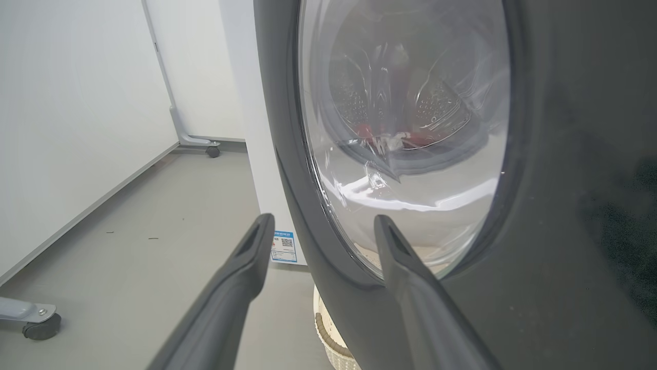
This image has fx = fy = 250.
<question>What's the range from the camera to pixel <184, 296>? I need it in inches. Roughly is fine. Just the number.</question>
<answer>19</answer>
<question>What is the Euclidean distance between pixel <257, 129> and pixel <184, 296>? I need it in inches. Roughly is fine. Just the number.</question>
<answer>14</answer>
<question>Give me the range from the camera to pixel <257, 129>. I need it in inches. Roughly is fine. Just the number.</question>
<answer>16</answer>
